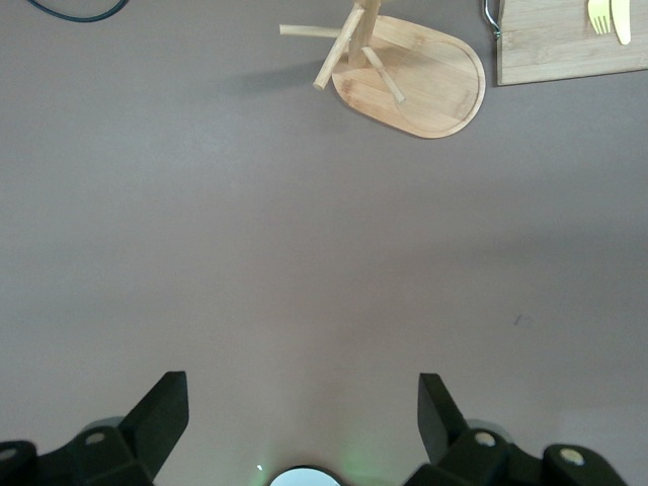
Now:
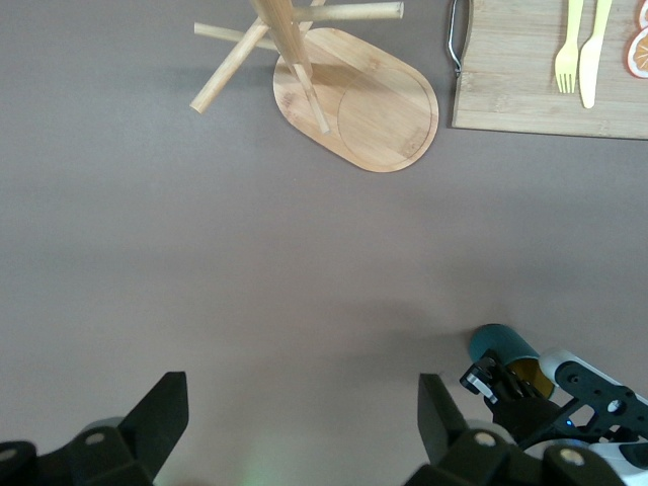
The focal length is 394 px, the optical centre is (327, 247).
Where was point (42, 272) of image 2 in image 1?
[143, 280]
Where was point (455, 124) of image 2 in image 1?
[501, 81]
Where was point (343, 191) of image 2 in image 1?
[406, 161]
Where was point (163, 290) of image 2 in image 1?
[253, 278]
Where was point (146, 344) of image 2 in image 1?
[243, 332]
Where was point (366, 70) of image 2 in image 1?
[413, 47]
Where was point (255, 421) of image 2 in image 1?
[351, 390]
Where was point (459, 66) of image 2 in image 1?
[498, 28]
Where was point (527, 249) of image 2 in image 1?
[584, 187]
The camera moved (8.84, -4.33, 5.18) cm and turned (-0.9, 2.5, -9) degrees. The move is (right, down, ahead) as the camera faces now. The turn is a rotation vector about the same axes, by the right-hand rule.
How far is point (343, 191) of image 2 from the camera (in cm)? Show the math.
Same point in image 1: (406, 161)
Lens distortion: small
With the camera's turn undone = (406, 161) rotated by (0.9, -2.5, 9) degrees = (401, 167)
Shift in x = 401 − 343 = 58 px
Pixels from centre = 401 − 327 = 74 px
Depth = (focal length × move right − pixels from centre × move ahead) / shift = (394 × 8.84 − 74 × 5.18) / 58 = (3482.96 − 383.32) / 58 = 3099.64 / 58 = 53.4 cm
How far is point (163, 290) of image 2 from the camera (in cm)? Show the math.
Same point in image 1: (253, 278)
Lens distortion: small
With the camera's turn undone = (253, 278) rotated by (0.9, -2.5, 9) degrees = (232, 259)
Shift in x = 232 − 163 = 69 px
Pixels from centre = 232 − 327 = -95 px
Depth = (focal length × move right − pixels from centre × move ahead) / shift = (394 × 8.84 − (-95) × 5.18) / 69 = (3482.96 − (-492.1)) / 69 = 3975.06 / 69 = 57.6 cm
